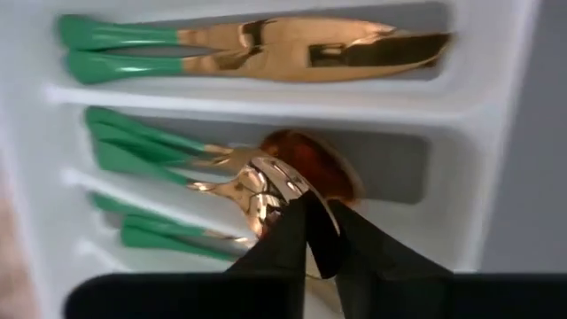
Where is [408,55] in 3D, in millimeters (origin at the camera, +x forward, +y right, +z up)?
(121, 53, 45)

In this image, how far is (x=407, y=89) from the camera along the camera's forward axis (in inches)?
4.98

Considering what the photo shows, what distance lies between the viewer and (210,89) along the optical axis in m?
0.155

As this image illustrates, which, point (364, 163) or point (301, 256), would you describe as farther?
point (364, 163)

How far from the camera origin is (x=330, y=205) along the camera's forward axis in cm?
9.9

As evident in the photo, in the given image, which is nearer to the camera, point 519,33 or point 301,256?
point 301,256

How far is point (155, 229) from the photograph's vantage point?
0.197m

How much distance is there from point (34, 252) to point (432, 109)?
0.273 m

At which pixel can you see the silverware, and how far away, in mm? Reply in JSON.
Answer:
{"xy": [267, 190], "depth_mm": 121}

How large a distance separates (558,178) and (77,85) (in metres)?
0.260

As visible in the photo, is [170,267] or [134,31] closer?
[134,31]

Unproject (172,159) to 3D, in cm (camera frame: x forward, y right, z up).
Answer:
(17.8, -7.0, 0.1)

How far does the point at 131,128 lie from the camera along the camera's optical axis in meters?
0.182

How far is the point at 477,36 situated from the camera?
0.378 ft

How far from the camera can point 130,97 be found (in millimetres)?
168

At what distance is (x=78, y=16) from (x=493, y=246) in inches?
10.07

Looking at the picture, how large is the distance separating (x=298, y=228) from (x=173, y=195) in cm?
12.7

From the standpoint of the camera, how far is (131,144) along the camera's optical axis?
7.32 inches
